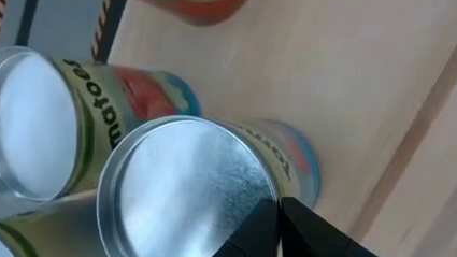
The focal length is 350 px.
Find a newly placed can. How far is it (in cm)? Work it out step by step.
Position in the image: (56, 108)
Edge pixels: (67, 194), (90, 62)
Span in pixels = √((90 − 67)² + (194 − 62)²) = 134 px
Physical span ≈ 5.8 cm
Depth = focal length × physical span ÷ span in pixels = 350 × 5.8 ÷ 134 = 15.1 cm
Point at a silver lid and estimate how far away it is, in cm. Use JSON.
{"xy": [185, 183], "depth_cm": 12.5}
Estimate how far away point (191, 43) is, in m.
0.218
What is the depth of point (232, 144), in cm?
11.8
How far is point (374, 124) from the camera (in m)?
0.185
